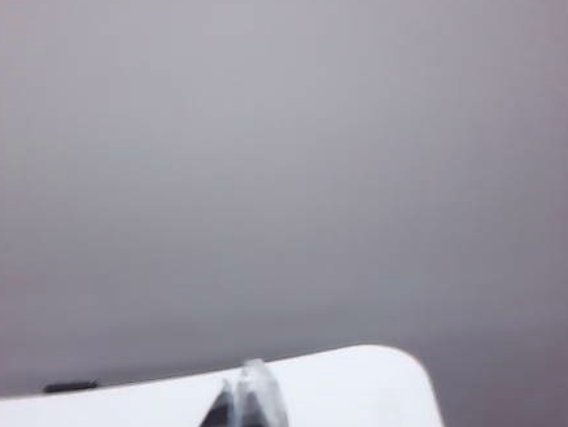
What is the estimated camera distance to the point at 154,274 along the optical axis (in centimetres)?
85.8

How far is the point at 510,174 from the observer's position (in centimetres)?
76.7

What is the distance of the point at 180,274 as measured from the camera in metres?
0.86

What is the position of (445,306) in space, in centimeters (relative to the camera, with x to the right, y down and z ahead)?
(23.2, 13.4, 86.0)

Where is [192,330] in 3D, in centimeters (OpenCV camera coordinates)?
(-13.8, 17.5, 90.1)

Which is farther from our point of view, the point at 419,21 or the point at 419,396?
the point at 419,21

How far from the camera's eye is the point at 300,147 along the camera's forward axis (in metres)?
0.76

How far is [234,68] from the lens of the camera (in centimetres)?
71.4

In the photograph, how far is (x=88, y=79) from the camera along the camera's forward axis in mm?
725

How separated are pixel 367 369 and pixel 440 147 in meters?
0.36

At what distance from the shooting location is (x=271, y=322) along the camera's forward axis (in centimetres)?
88.7

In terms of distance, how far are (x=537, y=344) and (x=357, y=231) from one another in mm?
324

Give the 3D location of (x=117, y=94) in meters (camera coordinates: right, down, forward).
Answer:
(-0.209, -0.150, 0.732)

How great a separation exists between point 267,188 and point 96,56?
0.891ft

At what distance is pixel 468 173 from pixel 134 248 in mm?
470

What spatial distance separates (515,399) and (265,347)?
392 millimetres

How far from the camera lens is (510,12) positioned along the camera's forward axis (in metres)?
0.68

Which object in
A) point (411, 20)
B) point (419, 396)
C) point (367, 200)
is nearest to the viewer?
point (419, 396)

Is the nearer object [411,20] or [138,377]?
[411,20]

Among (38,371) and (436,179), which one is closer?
(436,179)

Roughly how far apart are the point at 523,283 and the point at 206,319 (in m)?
0.46

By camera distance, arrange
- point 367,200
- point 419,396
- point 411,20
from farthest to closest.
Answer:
point 367,200 → point 411,20 → point 419,396

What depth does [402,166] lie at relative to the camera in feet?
2.52
